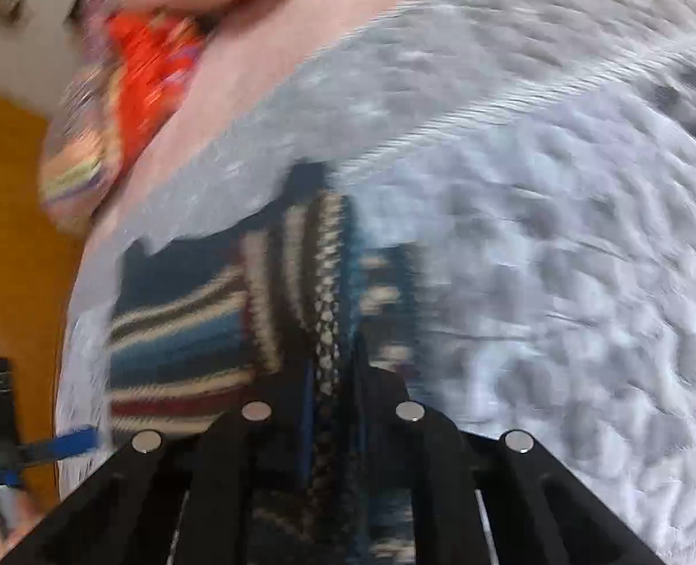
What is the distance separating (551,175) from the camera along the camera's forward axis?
15.2 centimetres

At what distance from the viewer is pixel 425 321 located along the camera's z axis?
176mm

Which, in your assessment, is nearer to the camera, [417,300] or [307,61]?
[417,300]

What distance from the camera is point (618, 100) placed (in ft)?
0.428

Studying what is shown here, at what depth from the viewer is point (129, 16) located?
51.5 cm

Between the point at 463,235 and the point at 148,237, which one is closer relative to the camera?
the point at 463,235

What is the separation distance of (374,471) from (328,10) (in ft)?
1.480

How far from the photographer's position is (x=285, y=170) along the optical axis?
289 mm

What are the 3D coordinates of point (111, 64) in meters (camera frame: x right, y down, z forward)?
(-0.509, -0.464, 0.530)

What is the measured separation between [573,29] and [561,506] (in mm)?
249

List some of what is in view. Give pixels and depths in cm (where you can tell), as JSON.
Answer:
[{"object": "striped knit garment", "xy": [193, 334]}, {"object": "pink sheet", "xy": [221, 83], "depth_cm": 47.0}, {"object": "grey patterned bedspread", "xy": [591, 283], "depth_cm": 13.2}]

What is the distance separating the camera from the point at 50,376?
142.2cm

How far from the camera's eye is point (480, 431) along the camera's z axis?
148mm

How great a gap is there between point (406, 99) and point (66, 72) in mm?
2251

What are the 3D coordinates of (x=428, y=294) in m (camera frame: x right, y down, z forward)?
(0.042, 0.007, 0.182)

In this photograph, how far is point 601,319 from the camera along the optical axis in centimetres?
12.6

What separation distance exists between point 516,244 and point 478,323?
4.2cm

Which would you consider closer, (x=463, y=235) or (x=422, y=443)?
(x=422, y=443)
